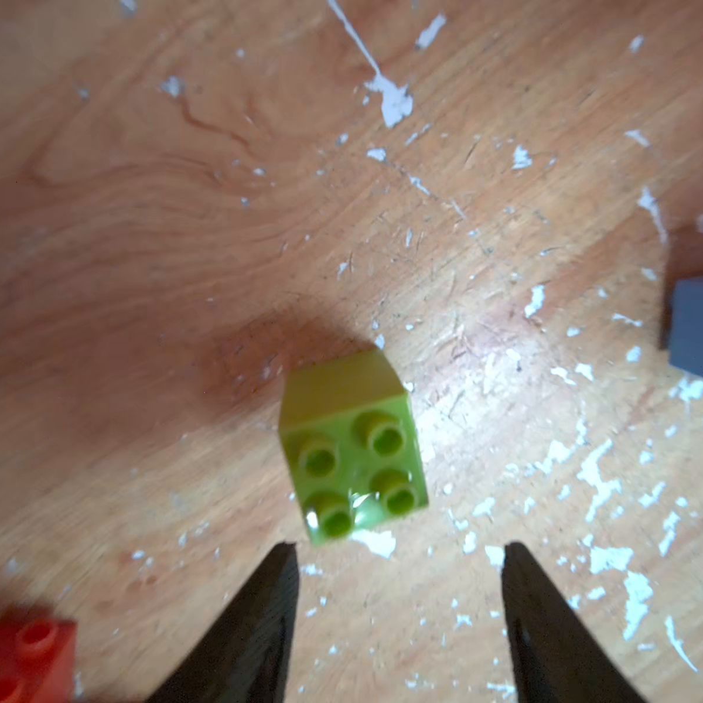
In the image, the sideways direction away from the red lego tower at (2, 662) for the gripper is right.
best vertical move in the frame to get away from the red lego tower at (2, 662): up
